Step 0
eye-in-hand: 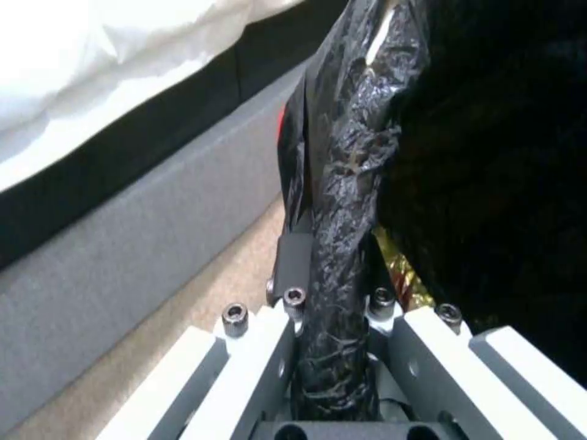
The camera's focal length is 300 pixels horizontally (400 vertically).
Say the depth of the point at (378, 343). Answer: 3.8 inches
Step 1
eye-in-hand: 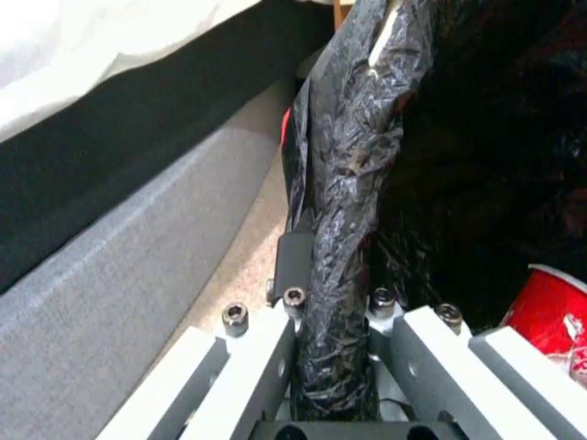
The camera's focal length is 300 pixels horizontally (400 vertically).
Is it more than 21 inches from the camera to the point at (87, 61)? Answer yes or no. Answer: no
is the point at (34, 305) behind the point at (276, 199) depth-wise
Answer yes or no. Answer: no
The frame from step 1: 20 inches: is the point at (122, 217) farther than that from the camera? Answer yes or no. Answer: no
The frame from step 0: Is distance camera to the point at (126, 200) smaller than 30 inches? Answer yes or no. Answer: yes
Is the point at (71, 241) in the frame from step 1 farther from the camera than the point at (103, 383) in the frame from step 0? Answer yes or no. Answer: no
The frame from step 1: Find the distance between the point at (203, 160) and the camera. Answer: 19.9 inches
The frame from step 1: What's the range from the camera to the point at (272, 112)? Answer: 30.3 inches
